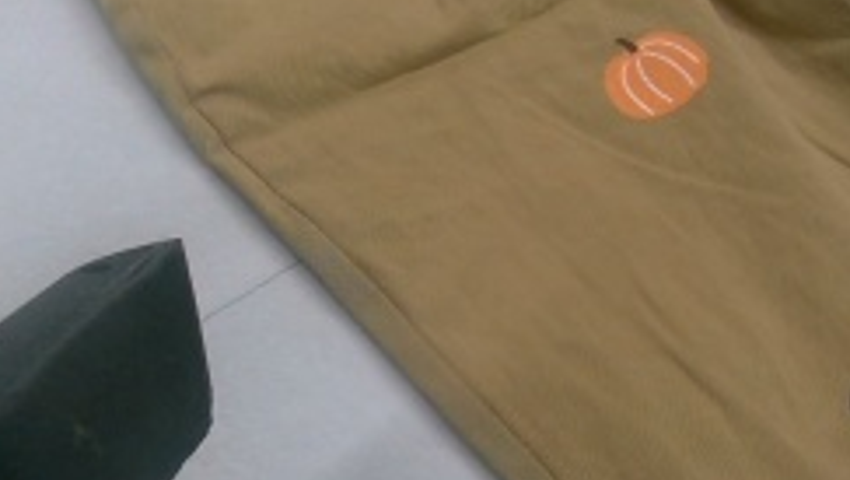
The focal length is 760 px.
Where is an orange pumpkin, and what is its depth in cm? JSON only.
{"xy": [655, 75], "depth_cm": 19.2}
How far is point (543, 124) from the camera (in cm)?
18.5
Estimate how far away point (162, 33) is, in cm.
18.0
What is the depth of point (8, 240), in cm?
15.3
